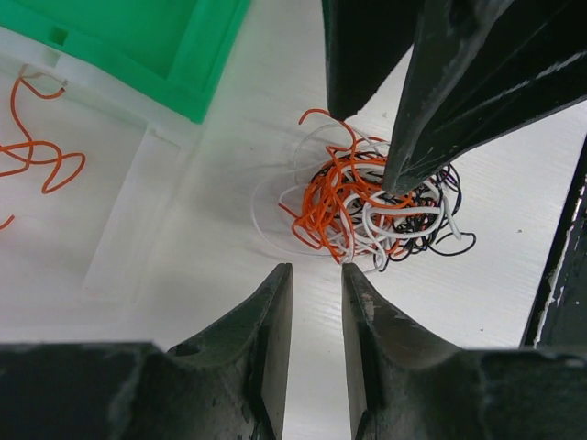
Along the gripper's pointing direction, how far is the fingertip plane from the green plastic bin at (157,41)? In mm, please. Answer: That'd be 160 mm.
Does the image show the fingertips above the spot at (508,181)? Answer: No.
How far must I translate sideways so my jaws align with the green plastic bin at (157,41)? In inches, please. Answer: About 3.9 in left, I think.
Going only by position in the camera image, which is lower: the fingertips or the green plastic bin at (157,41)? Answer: The fingertips are lower in the camera image.
